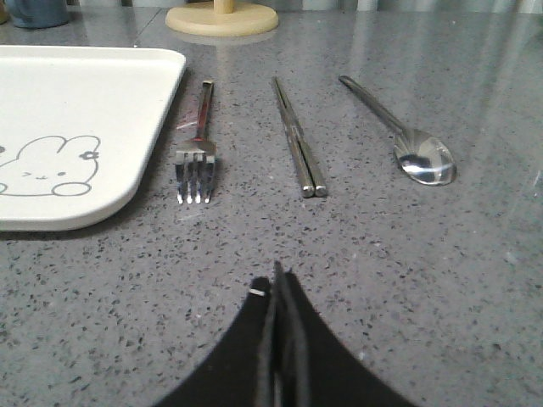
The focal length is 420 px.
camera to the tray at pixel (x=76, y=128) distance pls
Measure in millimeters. 297 millimeters.
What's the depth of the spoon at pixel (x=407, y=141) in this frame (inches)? I'd estimate 11.3 inches.
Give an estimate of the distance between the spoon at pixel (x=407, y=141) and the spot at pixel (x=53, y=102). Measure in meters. Best guess: 0.272 meters.
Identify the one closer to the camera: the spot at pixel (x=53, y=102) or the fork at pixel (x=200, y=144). The fork at pixel (x=200, y=144), I think.
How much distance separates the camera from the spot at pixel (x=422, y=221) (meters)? 0.223 meters from the camera.
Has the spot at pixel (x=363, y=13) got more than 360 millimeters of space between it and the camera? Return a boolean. True
